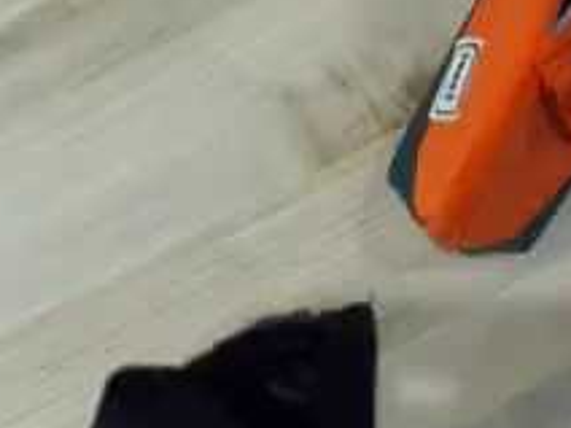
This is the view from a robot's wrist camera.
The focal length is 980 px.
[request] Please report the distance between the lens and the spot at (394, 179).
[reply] about 0.454 m
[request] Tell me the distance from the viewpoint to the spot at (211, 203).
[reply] about 0.475 m
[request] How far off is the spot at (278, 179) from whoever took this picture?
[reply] about 0.473 m
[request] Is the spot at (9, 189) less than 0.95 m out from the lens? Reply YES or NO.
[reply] YES
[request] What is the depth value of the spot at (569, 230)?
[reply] about 0.452 m
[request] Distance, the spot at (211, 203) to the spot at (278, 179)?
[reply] about 0.034 m
